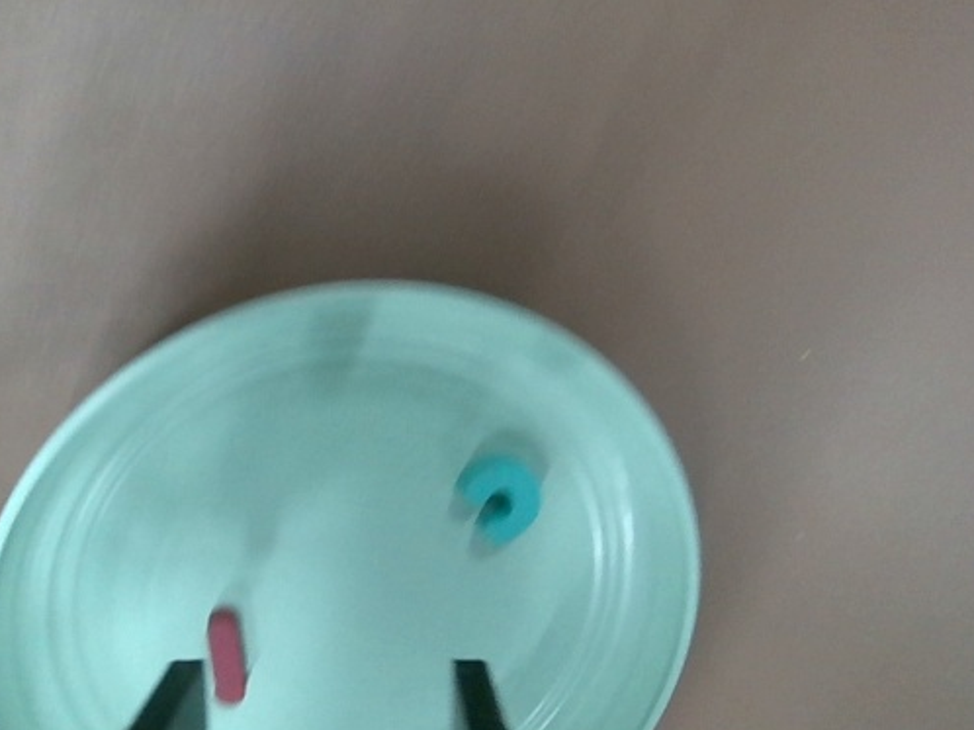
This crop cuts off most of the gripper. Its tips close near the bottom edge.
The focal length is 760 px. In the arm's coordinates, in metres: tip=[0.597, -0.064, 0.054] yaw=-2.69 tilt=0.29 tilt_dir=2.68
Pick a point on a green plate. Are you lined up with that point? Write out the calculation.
Green plate: at (266, 466)
Going straight down, the gripper lands at: (303, 573)
Offset right in the picture ≈ -0.008 m
Offset up in the picture ≈ 0.033 m
Picture right, in the arm's axes = (cos(yaw), sin(yaw)) = (cos(-2.69), sin(-2.69)) = (-0.900, -0.436)
Picture up, in the arm's axes = (-sin(yaw), cos(yaw)) = (0.436, -0.900)
Move = offset right * picture right + offset up * picture up = -0.008 * (-0.900, -0.436) + 0.033 * (0.436, -0.900) = (0.022, -0.026) m
Goal = tip + move = (0.597, -0.064) + (0.022, -0.026) = (0.619, -0.090) m
Distance to move = sqrt(0.022^2 + (-0.026)^2) = 0.034 m
Lined up (within 0.02 m)? 0.034 >= 0.02, so no
